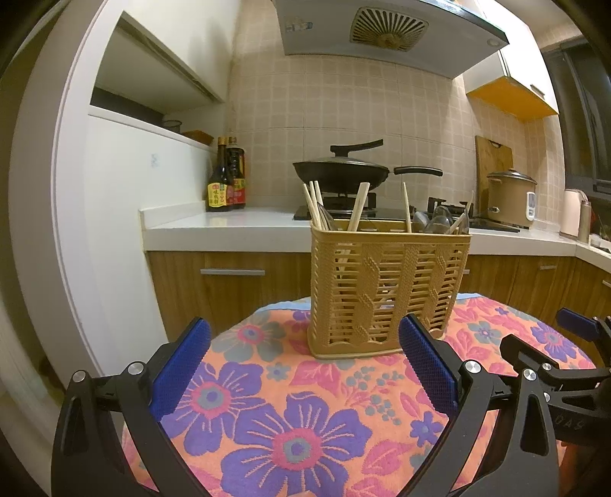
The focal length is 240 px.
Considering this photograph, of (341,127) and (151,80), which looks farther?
(341,127)

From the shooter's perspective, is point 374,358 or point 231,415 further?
point 374,358

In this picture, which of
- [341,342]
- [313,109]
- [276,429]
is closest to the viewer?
[276,429]

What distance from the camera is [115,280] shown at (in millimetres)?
353

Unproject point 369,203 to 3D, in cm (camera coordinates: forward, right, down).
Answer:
(74.9, 21.3, -16.6)

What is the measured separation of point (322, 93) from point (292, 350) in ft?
3.435

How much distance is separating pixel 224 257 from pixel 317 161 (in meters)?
0.361

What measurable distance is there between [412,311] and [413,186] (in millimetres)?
921

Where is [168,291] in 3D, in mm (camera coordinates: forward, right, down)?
(494, -332, 92)

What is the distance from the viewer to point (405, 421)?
0.506 ft

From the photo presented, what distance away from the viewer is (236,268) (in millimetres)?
470

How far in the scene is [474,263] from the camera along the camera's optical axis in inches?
18.46

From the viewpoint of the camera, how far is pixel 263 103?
89.5cm

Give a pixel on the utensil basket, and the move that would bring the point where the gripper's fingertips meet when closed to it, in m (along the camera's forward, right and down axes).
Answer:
(385, 290), offset (0.095, 0.081, 0.003)

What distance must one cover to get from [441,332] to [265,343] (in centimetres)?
22.9

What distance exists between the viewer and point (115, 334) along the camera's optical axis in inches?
13.18

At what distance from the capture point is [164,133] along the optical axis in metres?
0.482

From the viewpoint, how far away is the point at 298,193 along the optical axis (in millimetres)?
1003
